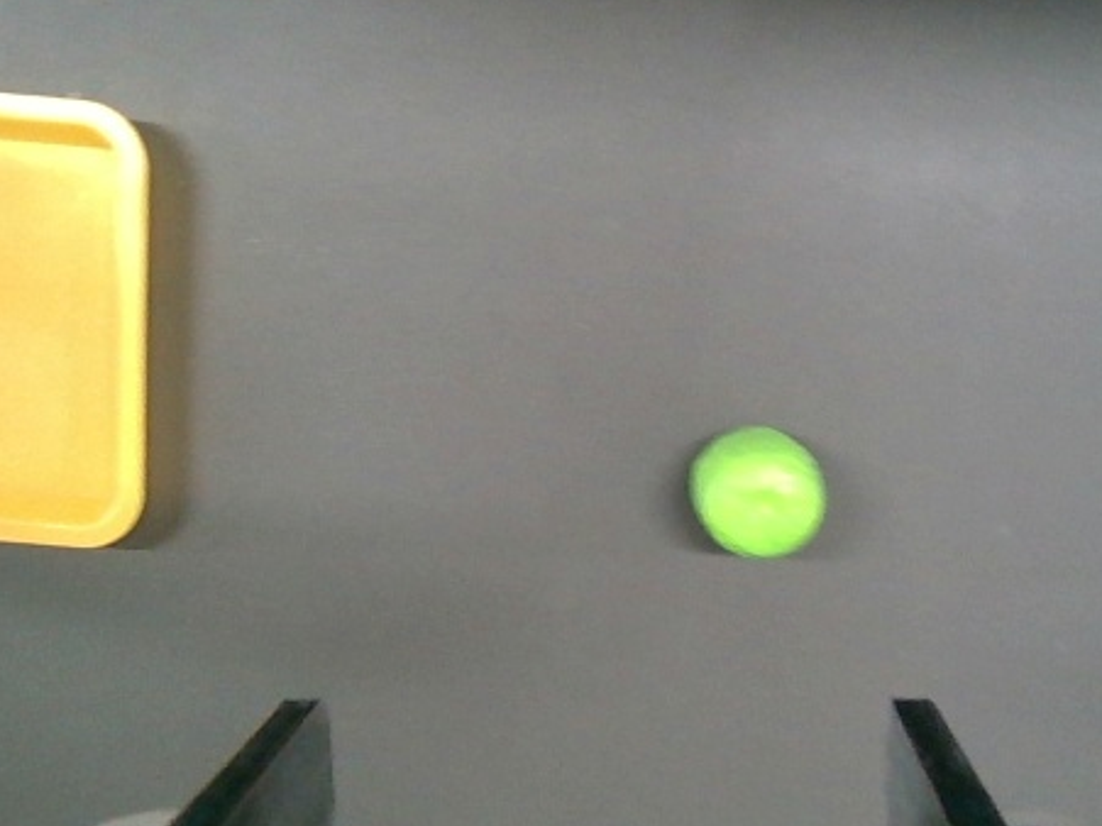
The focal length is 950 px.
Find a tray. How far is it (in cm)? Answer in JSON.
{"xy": [1, 199], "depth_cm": 56.7}
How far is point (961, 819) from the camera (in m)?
0.11
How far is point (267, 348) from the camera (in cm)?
58.1
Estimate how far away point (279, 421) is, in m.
0.59
